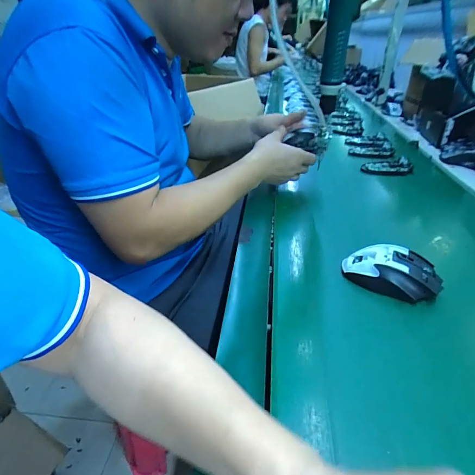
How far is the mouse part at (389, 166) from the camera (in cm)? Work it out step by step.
Edge pixels: (360, 166), (412, 166)
Physical size ≈ 12.3 cm
Apparent size = 412 - 360 = 52 px
Focal length ≈ 330 px
Depth = focal length · physical size / apparent size = 330 · 12.3 / 52 = 78.1 cm
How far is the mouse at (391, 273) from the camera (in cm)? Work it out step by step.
Edge pixels: (344, 258), (442, 289)
Physical size ≈ 13.2 cm
Apparent size = √((442 - 344)² + (289 - 258)²) = 103 px
Depth = focal length · physical size / apparent size = 330 · 13.2 / 103 = 42.3 cm
